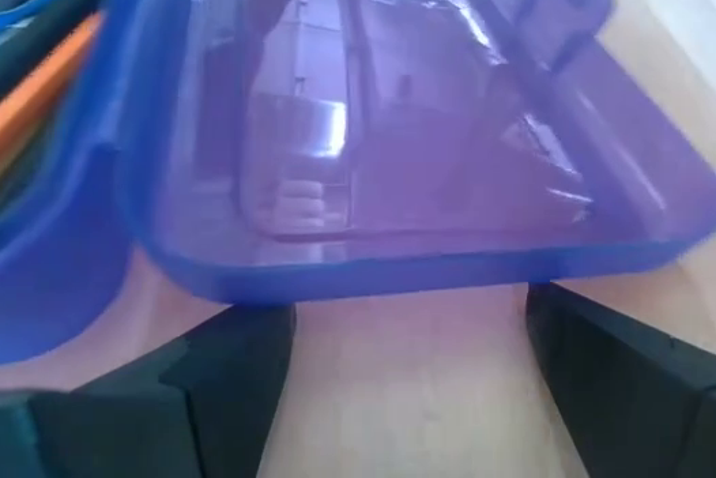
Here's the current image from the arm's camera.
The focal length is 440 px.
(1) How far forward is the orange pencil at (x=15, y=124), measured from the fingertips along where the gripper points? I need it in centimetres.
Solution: 3.8
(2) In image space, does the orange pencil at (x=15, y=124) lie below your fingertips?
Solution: no
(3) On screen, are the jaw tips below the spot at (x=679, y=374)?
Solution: no
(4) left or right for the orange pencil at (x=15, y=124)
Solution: left
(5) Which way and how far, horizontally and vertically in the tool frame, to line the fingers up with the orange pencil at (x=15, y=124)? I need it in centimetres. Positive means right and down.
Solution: [-11.8, -4.0]
